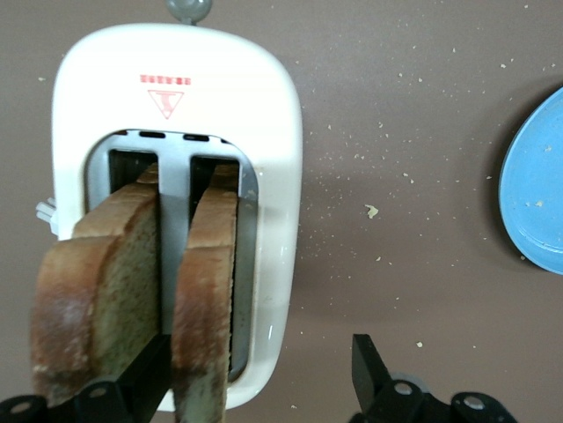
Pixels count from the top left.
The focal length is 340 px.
Roughly how far is the surface at x=134, y=299 from the surface at x=350, y=69 in the actual scene? Roughly is fine. Answer in a sentence. The segment joining the surface at x=134, y=299 and the surface at x=350, y=69 has a length of 26cm.
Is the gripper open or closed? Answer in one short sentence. The gripper is open.
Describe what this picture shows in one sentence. A white toaster with slices of bread in its slots sits on a brownish surface scattered with crumbs, with part of a blue dish at the right edge and black gripper fingers at the bottom.
I wonder if the toaster at x=264, y=106 is further away from the camera than the surface at x=346, y=102. No
Based on this photo, what's the distance between the surface at x=193, y=291 and the toaster at x=264, y=106? Roughly is fine. Answer in a sentence. The actual distance between the surface at x=193, y=291 and the toaster at x=264, y=106 is close to 9cm.
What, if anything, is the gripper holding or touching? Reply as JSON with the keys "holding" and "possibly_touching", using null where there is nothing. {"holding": null, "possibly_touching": "slice of bread"}
